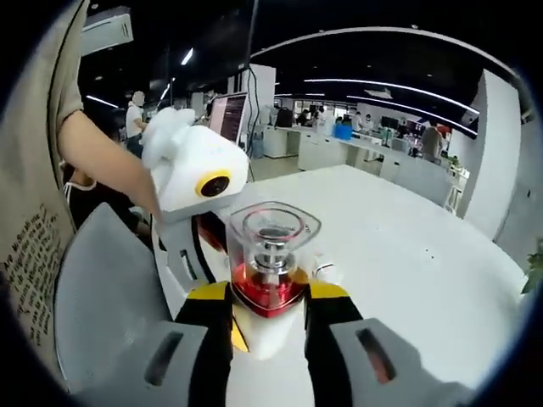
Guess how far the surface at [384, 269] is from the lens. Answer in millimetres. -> Its depth is about 333 mm.
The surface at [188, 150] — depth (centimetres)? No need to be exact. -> Maybe 10 cm.
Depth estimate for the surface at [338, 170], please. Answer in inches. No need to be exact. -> 40 in, roughly.
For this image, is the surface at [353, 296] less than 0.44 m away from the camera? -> yes
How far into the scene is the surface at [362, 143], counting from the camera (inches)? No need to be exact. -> The depth is 97 in.
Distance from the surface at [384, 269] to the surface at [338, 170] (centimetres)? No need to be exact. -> Straight line: 77 cm.
